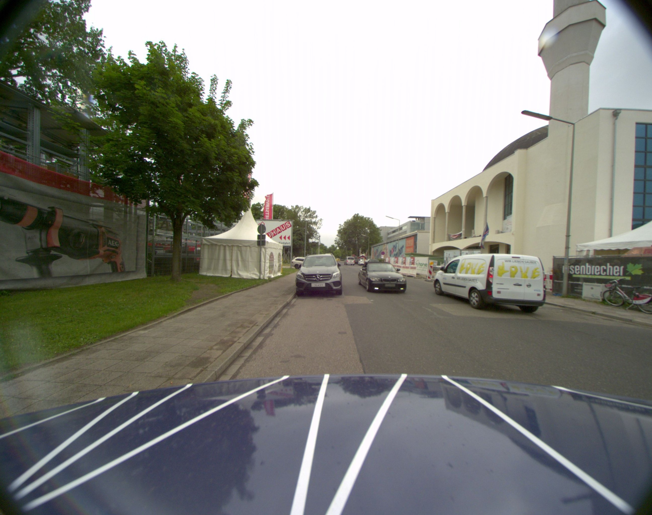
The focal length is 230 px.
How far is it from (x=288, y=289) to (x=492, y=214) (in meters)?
26.7

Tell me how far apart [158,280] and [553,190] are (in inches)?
1065

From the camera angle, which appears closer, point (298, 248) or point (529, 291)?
point (529, 291)

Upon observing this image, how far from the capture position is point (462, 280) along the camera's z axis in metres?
7.88

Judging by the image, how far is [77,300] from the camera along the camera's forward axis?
6621 millimetres

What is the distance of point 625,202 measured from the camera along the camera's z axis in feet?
48.9

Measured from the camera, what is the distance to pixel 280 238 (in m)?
25.6

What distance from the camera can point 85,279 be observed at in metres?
8.31

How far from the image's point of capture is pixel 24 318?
4909 mm

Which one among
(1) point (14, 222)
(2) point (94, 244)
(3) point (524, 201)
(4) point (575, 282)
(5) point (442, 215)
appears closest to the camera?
(1) point (14, 222)

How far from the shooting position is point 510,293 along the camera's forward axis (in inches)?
240

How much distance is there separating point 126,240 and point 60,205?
2672 millimetres

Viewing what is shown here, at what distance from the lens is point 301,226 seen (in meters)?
78.8

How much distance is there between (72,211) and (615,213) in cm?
2843

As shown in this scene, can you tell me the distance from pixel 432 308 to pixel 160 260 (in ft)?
43.3

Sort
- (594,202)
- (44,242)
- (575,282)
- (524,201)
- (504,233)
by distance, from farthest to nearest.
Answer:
(504,233) → (524,201) → (594,202) → (575,282) → (44,242)

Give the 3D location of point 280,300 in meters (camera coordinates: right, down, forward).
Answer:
(-1.78, 1.52, 8.72)

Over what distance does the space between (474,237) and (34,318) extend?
32.4 m

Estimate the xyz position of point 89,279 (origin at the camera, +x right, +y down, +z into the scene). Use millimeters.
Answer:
(-8817, 709, 8477)

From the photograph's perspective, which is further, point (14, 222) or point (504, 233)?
point (504, 233)

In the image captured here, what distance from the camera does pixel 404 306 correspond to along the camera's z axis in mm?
7822

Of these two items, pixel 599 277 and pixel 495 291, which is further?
pixel 599 277

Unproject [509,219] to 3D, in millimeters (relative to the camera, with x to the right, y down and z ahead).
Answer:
(18856, -4212, 23695)
